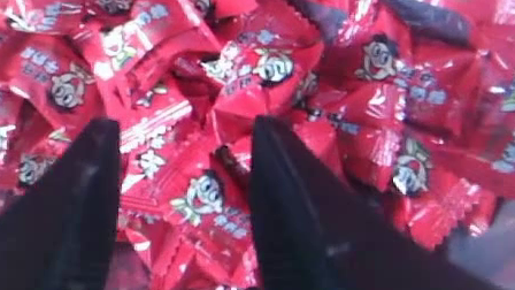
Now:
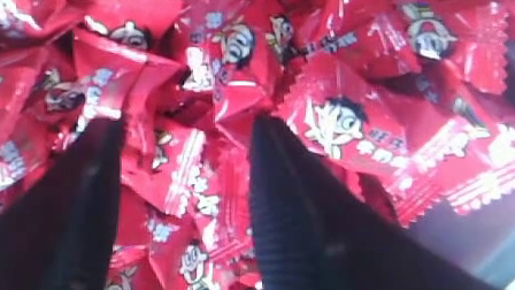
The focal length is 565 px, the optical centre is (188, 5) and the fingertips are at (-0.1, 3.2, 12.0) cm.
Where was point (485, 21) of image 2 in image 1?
[457, 194]
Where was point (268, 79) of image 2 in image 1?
[277, 109]
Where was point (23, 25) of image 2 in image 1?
out of view
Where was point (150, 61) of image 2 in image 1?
[199, 28]
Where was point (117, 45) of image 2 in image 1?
out of view
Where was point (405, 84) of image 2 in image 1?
[361, 192]
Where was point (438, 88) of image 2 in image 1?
[384, 213]
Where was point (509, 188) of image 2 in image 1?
out of view
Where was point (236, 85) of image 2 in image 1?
[249, 94]
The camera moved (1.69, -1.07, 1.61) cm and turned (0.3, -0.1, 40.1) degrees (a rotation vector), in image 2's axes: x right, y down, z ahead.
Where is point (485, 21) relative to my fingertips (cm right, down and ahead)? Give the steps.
Same point in image 1: (457, 194)
Lens distortion: small
Without the rotation = (457, 194) rotated by (-0.3, 0.1, -40.1) degrees = (518, -21)
Shift in y = -21 − 21 = -42 px
Pixels from centre = -21 − 5 = -26 px
Depth = (focal length × move down − pixels from centre × move ahead) ÷ shift = (565 × (-1.07) − (-26) × 1.61) ÷ (-42) = (-604.55 − (-41.86)) ÷ (-42) = -562.69 ÷ (-42) = 13.4 cm
Right of the camera = (x − centre x) × depth ÷ focal length = (485 − 188) × 13.4 ÷ 565 = 7.0 cm
Down from the camera = (y − centre y) × depth ÷ focal length = (21 − 5) × 13.4 ÷ 565 = 0.4 cm
From the fingertips = (right, down, depth) − fingertips = (7.0, 0.4, 13.4) − (-0.1, 3.2, 12.0) = (7.1, -2.8, 1.4) cm
Would closing now pinch that exact spot? no
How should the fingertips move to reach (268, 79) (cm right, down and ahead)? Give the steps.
Same point in image 1: (277, 109)
Lens distortion: small
Without the rotation = (277, 109) rotated by (-0.3, 0.1, -40.1) degrees = (325, 30)
Shift in x = 325 − 268 = 57 px
Pixels from centre = 325 − 188 = 137 px
Depth = (focal length × move right − pixels from centre × move ahead) ÷ shift = (565 × 1.69 − 137 × 1.61) ÷ 57 = (954.85 − 220.57) ÷ 57 = 734.28 ÷ 57 = 12.9 cm
Right of the camera = (x − centre x) × depth ÷ focal length = (268 − 188) × 12.9 ÷ 565 = 1.8 cm
Down from the camera = (y − centre y) × depth ÷ focal length = (79 − 5) × 12.9 ÷ 565 = 1.7 cm
From the fingertips = (right, down, depth) − fingertips = (1.8, 1.7, 12.9) − (-0.1, 3.2, 12.0) = (1.9, -1.5, 0.9) cm
Would closing now pinch that exact spot? maybe
